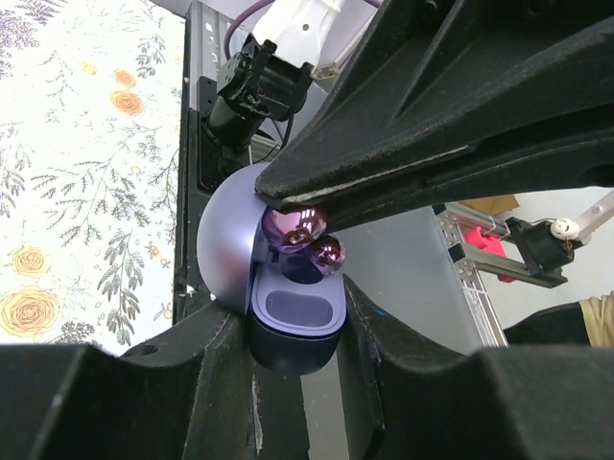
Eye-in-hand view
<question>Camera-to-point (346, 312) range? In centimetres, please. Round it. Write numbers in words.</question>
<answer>ten centimetres</answer>
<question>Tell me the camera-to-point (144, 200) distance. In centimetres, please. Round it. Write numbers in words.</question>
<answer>thirty-eight centimetres</answer>
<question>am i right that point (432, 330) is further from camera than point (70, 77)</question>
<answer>yes</answer>
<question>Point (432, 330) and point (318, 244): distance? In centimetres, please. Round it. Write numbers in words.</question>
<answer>fifty-one centimetres</answer>
